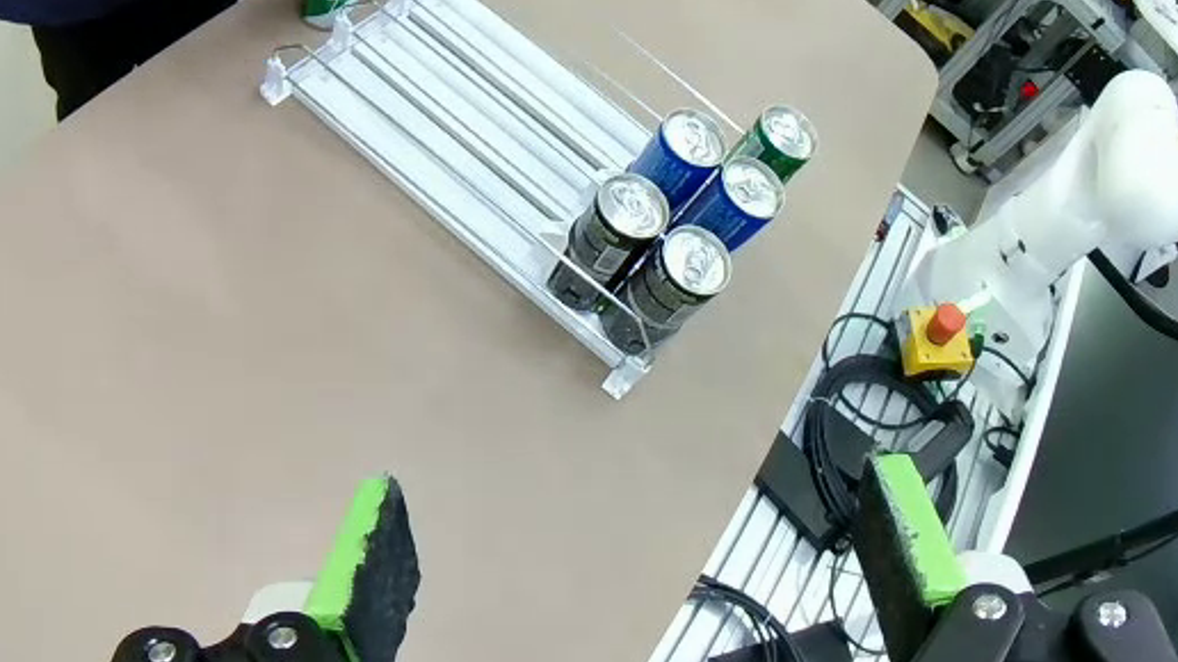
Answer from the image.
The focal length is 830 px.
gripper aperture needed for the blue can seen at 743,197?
6.2cm

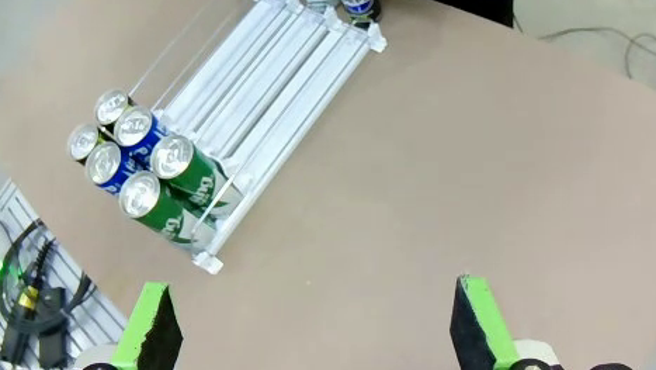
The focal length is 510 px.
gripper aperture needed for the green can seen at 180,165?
4.9cm

